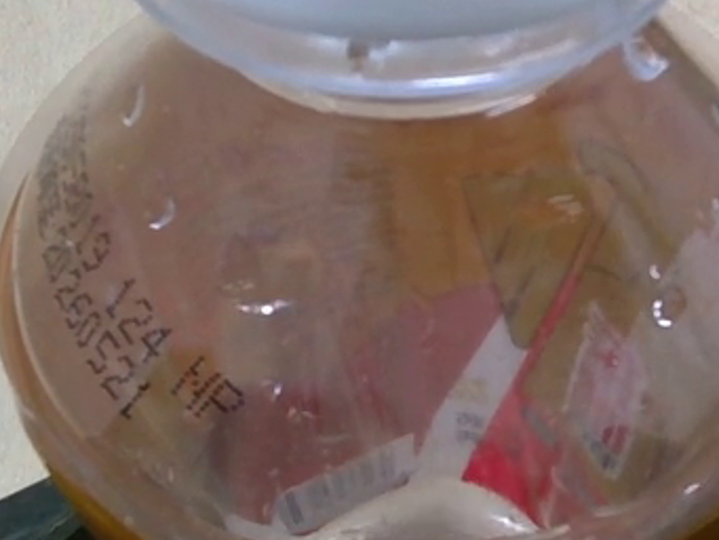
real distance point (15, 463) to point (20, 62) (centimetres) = 10
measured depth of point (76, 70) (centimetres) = 25
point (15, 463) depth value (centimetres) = 22
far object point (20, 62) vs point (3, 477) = point (20, 62)
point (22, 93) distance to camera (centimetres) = 25
